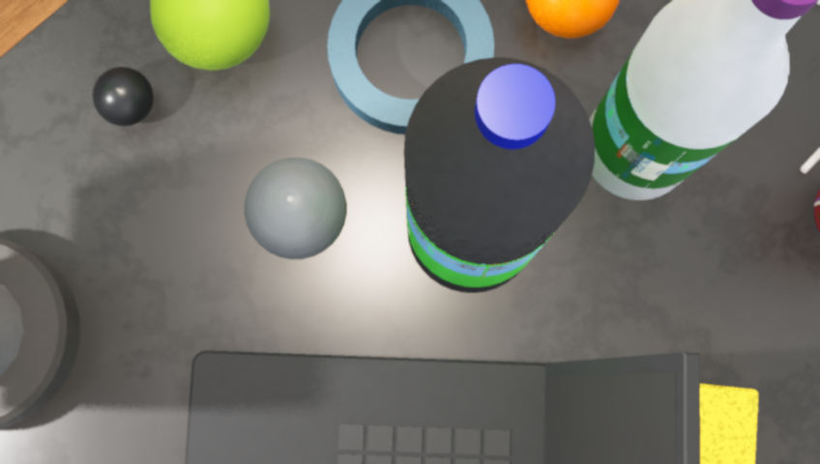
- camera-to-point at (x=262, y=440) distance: 26 inches
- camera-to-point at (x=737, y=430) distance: 25 inches
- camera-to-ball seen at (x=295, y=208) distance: 25 inches
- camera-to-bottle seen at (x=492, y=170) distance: 17 inches
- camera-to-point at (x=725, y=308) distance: 27 inches
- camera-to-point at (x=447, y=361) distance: 27 inches
